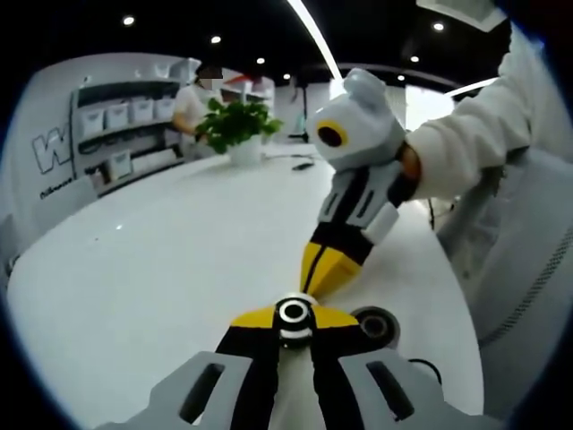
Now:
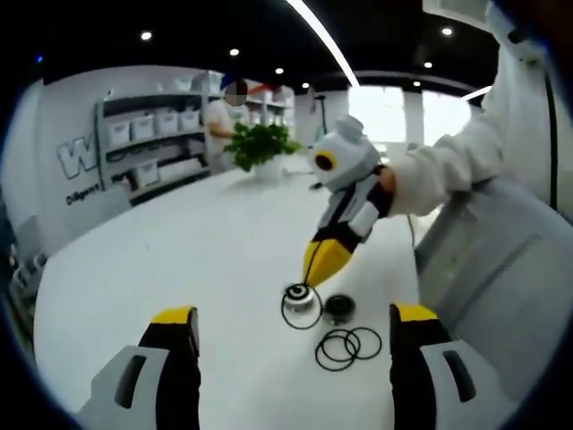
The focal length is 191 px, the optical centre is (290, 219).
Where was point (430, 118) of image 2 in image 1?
[412, 113]
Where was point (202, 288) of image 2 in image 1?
[149, 300]
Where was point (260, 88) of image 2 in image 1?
[240, 78]
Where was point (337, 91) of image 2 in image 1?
[318, 83]
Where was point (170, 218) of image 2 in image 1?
[131, 206]
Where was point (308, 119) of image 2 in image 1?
[288, 109]
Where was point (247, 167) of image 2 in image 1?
[222, 150]
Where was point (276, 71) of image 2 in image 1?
[257, 61]
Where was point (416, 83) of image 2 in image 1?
[401, 77]
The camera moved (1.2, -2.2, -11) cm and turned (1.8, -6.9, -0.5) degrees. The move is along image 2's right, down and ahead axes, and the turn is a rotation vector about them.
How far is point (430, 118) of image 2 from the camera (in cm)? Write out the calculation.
Match in image 1: (412, 113)
Lens distortion: too large to triangulate
Depth ≈ 323.2 cm
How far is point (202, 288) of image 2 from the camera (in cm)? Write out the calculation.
Match in image 1: (149, 300)
Lens distortion: too large to triangulate
Depth ≈ 26.8 cm
